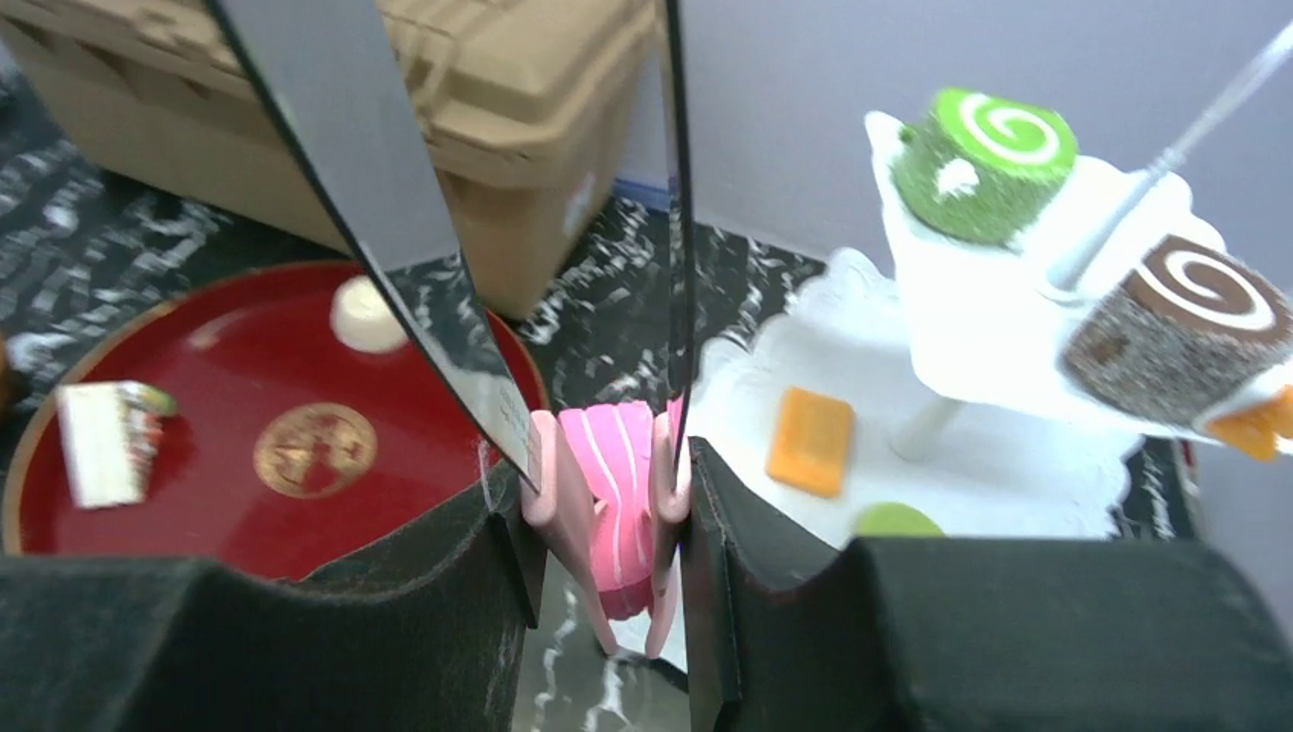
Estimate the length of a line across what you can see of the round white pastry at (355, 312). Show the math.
Actual span ≈ 5.7 cm
Opposite edges: (339, 287), (383, 353)
Apparent span = √((383 − 339)² + (353 − 287)²) = 79 px
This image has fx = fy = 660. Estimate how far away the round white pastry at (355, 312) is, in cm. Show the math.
Depth = focal length × actual span ÷ apparent span = 660 × 5.7 ÷ 79 = 47.6 cm
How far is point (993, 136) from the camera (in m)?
0.239
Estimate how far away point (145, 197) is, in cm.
54.3
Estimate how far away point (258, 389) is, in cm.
44.9
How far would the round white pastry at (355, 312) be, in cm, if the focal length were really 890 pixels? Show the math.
Depth = focal length × actual span ÷ apparent span = 890 × 5.7 ÷ 79 = 64.2 cm
